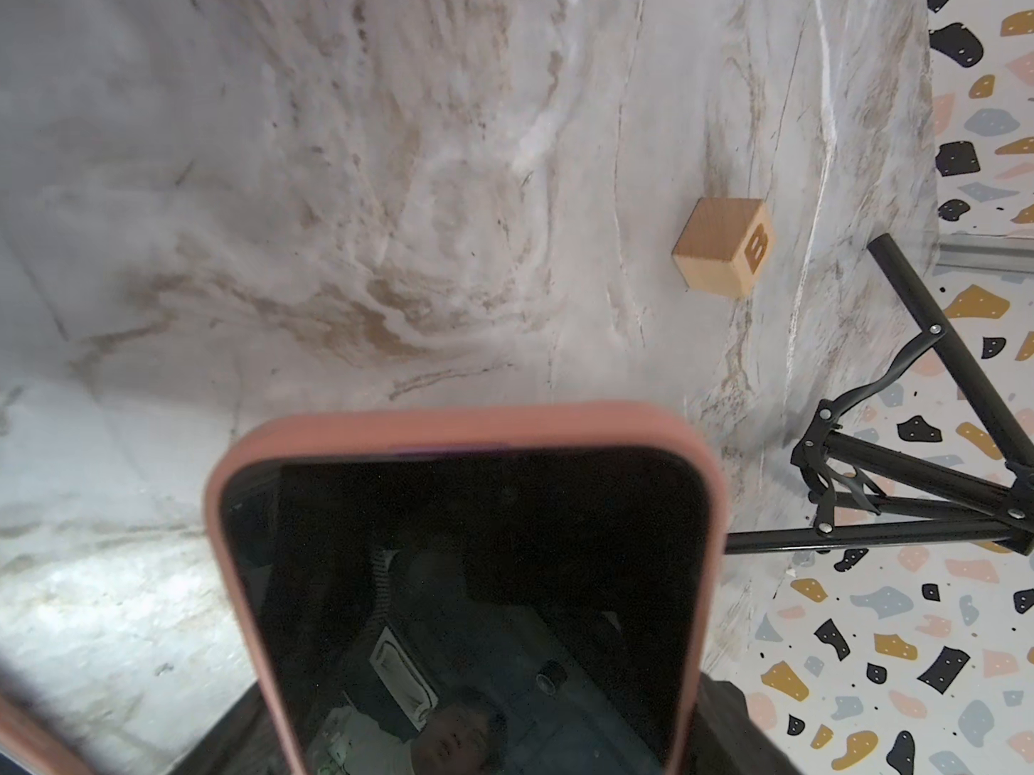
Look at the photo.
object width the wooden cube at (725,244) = 1.6 inches
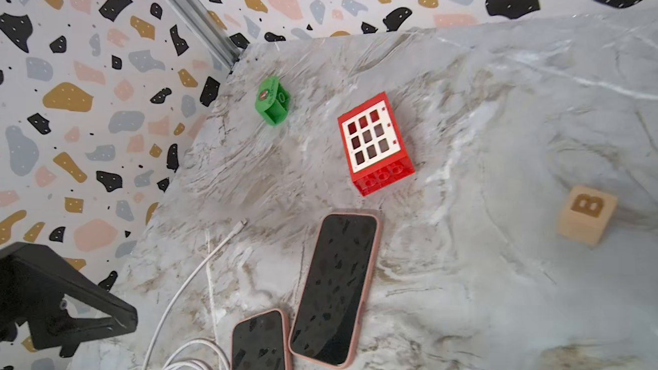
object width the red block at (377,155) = 2.5 inches
